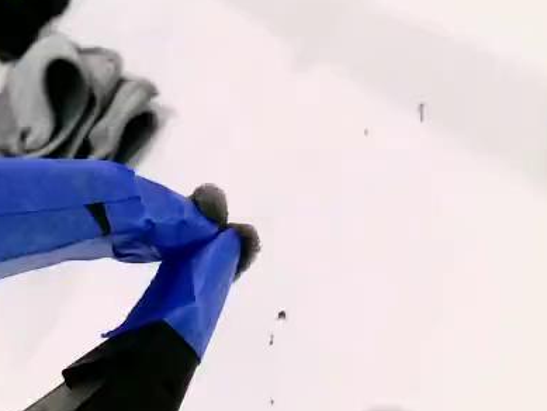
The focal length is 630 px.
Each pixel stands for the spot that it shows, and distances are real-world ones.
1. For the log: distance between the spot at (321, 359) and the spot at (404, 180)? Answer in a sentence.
Going straight from the spot at (321, 359) to the spot at (404, 180) covers 63 millimeters.
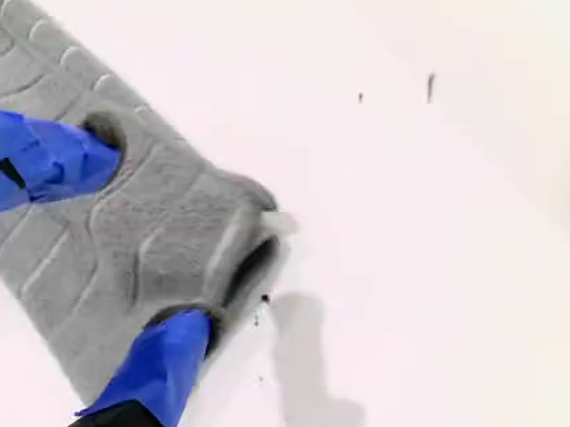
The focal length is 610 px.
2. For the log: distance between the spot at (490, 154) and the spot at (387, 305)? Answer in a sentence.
Going straight from the spot at (490, 154) to the spot at (387, 305) covers 54 millimeters.
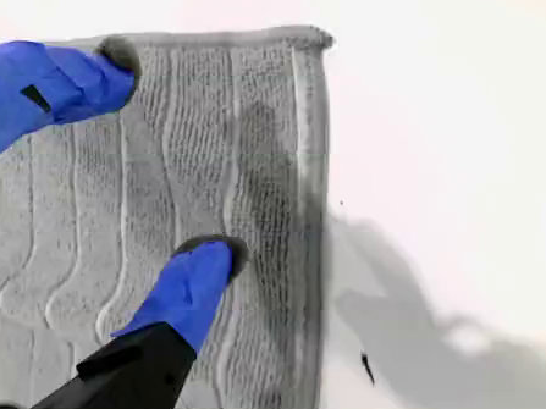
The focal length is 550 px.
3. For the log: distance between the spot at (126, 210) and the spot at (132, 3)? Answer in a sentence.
Going straight from the spot at (126, 210) to the spot at (132, 3) covers 72 millimeters.
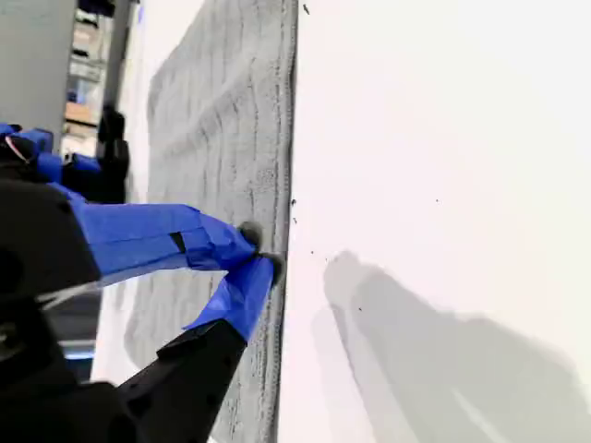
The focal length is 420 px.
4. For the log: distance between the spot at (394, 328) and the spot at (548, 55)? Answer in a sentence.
Going straight from the spot at (394, 328) to the spot at (548, 55) covers 80 millimeters.
